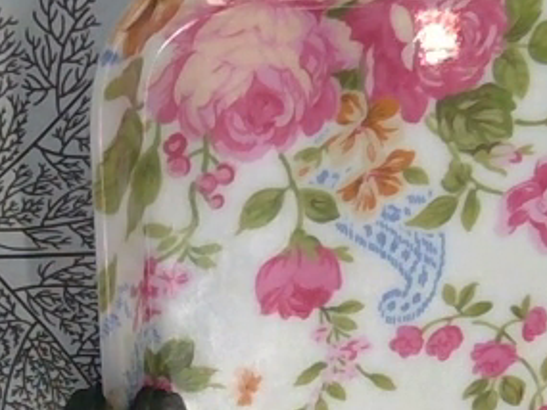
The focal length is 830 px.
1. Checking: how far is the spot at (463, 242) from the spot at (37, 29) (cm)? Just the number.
8
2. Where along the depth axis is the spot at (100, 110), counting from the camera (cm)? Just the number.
13
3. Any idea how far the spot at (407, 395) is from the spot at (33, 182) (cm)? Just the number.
8
